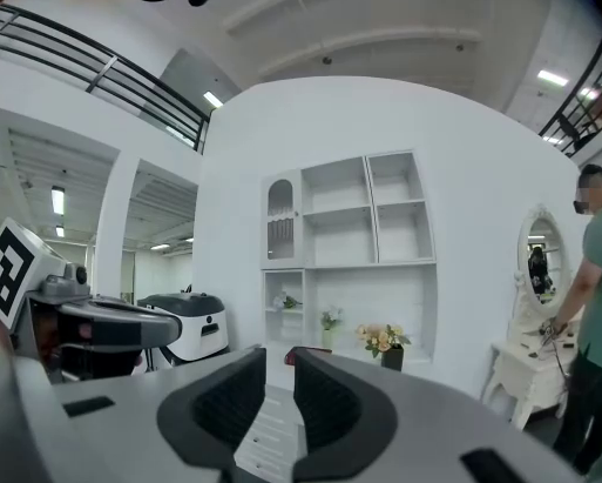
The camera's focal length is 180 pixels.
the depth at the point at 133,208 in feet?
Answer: 8.3
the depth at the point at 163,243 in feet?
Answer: 15.4
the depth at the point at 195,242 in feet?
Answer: 6.0
